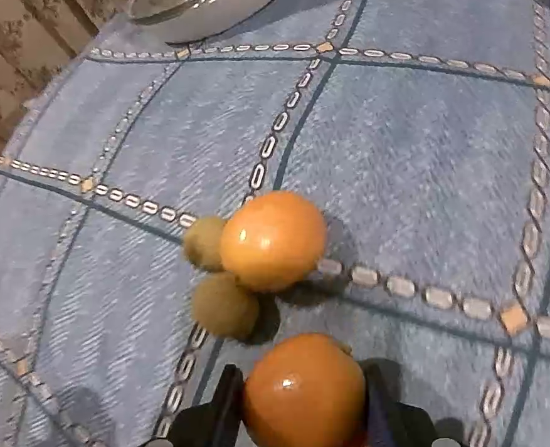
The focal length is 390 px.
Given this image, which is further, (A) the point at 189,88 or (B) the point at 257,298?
(A) the point at 189,88

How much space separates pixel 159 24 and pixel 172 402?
0.879ft

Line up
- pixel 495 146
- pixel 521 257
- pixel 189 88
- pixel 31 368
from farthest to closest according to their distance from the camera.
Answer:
pixel 189 88 → pixel 31 368 → pixel 495 146 → pixel 521 257

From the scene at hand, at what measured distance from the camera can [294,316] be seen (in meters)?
0.156

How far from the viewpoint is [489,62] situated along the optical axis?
17.3 centimetres

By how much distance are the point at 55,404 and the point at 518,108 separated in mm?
296

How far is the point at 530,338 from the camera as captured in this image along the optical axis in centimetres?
11.6

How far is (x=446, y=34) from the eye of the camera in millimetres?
192

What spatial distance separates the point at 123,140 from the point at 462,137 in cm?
20.7

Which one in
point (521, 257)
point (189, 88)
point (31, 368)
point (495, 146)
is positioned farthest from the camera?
point (189, 88)

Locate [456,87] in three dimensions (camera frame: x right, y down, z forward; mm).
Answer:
(89, -72, 172)

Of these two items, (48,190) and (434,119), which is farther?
(48,190)

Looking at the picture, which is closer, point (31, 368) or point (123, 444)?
point (123, 444)

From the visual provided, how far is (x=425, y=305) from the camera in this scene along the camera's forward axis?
0.452ft

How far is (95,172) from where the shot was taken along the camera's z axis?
242 millimetres

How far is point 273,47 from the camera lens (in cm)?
23.9

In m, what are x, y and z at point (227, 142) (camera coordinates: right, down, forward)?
(-0.026, -0.045, 0.209)

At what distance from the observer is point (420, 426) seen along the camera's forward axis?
0.269ft

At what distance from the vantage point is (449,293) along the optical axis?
0.136 meters

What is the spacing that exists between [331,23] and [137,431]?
26.3 cm

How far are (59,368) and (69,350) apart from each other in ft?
0.047

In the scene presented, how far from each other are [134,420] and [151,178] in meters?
0.135

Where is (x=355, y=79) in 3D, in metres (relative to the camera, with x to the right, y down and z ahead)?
(0.042, -0.080, 0.197)
